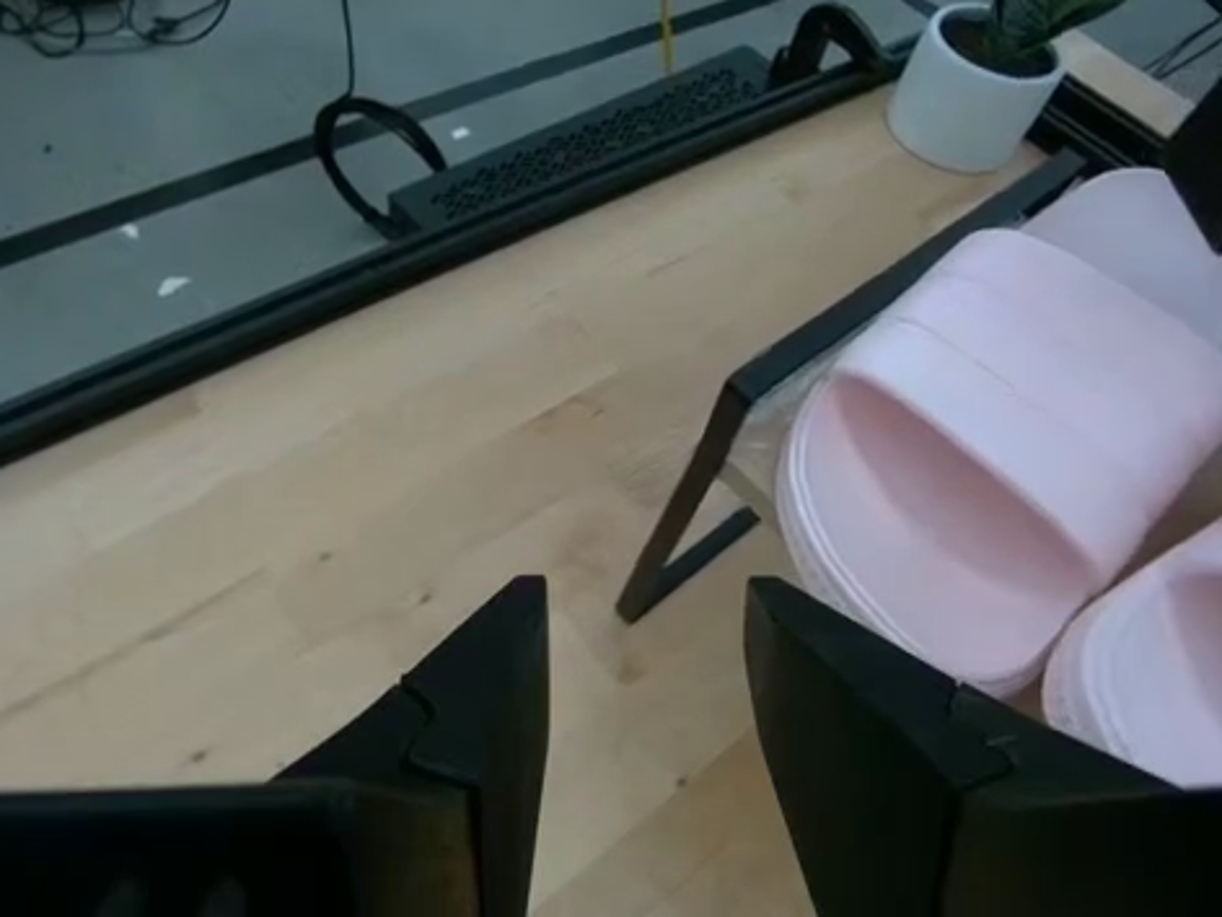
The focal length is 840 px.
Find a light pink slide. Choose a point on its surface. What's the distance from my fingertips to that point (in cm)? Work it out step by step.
Where the fingertips would meet: pixel (649, 604), depth ~ 11.0 cm
Light pink slide: pixel (1016, 415), depth ~ 22.5 cm
Ahead = object depth - fingertip depth = 22.5 - 11.0 = 11.5 cm
Right of the fingertips ~ 11.0 cm
Down from the fingertips ~ -3.0 cm
Straight-line distance = sqrt(ahead**2 + right**2 + down**2) = sqrt(11.5**2 + 11.0**2 + (-3.0)**2) = 16.2 cm
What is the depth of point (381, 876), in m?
0.039
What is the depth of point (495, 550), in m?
0.403
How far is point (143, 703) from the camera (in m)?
0.344
